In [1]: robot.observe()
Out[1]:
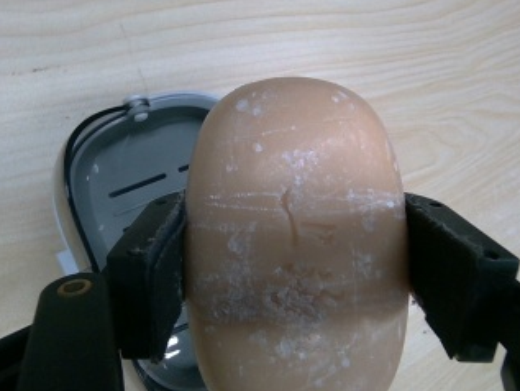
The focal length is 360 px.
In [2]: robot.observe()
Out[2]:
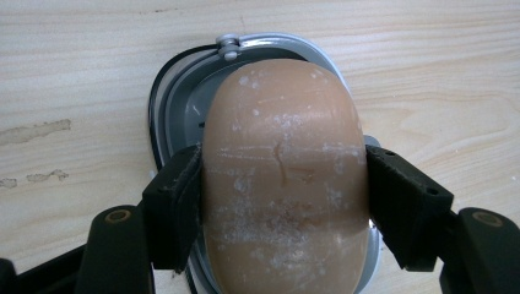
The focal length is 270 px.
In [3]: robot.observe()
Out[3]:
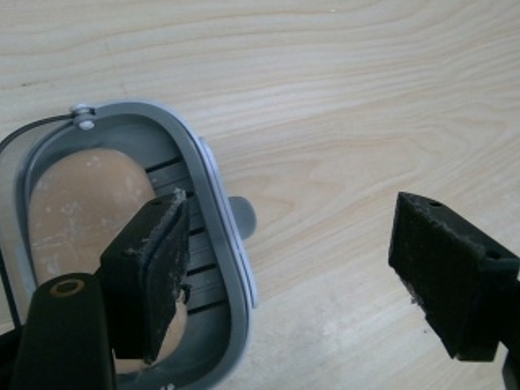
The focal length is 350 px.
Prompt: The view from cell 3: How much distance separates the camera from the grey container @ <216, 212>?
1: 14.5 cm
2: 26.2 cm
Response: 1

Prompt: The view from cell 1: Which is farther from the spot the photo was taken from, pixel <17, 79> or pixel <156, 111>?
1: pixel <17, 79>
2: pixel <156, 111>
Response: 1

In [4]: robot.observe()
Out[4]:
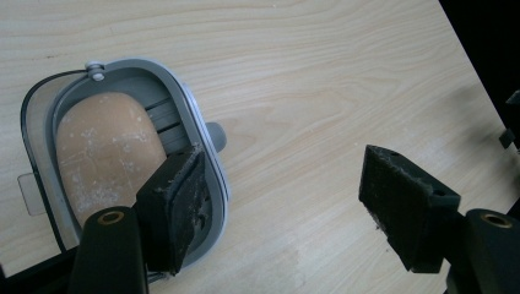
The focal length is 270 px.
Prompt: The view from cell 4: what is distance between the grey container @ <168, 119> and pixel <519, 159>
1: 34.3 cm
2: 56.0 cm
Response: 2

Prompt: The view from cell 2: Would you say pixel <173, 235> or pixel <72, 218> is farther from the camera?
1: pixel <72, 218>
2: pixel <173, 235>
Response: 1

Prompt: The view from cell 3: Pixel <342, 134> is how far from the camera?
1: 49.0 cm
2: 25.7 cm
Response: 2

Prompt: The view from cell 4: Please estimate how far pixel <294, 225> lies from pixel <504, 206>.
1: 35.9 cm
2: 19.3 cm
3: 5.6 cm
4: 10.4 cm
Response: 1

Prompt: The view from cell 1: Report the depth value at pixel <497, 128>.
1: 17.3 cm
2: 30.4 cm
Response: 2

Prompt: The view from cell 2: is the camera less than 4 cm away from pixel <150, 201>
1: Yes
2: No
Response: 2

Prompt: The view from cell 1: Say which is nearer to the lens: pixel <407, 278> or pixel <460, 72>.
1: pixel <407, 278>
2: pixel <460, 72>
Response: 1

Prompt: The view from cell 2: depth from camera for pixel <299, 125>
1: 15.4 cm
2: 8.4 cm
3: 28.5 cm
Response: 2

